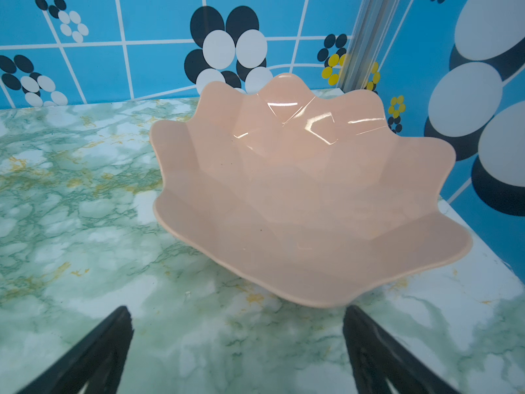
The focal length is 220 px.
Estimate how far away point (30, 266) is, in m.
0.185
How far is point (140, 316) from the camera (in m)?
0.161
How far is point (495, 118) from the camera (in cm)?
23.4
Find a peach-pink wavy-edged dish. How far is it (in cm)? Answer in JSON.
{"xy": [297, 190], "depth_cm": 23.2}
